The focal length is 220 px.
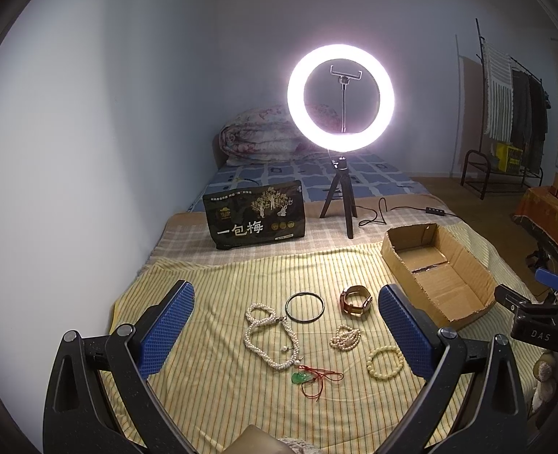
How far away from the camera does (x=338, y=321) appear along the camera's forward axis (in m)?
0.35

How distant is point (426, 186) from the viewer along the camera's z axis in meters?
1.64

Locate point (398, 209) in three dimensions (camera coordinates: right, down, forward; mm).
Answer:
(390, -54, 658)

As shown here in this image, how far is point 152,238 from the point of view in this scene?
57.9cm

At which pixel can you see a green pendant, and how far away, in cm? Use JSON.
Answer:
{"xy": [300, 377], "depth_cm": 27.2}

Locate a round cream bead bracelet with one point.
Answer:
[386, 361]

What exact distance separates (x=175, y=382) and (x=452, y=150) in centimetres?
260.7

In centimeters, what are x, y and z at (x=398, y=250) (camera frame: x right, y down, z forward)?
(28.3, 5.6, 47.5)

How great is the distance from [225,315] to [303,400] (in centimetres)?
20.5

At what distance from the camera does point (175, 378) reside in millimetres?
263

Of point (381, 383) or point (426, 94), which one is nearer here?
point (381, 383)

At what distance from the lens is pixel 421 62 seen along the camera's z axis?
125.5cm

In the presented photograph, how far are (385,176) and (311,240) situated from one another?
684 mm

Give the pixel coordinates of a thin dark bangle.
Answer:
(305, 307)

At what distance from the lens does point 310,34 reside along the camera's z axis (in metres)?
1.16

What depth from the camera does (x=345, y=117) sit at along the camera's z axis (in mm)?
463

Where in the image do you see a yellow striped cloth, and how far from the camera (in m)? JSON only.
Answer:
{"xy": [218, 282], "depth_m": 0.451}

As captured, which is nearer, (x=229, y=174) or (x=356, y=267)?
(x=356, y=267)

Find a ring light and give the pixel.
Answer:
(340, 98)

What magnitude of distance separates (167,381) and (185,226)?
1.604 feet

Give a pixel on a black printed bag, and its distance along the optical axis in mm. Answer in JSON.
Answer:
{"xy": [254, 220], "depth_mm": 540}

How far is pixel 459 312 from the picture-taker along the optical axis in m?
0.29

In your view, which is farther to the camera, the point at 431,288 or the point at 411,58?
the point at 411,58
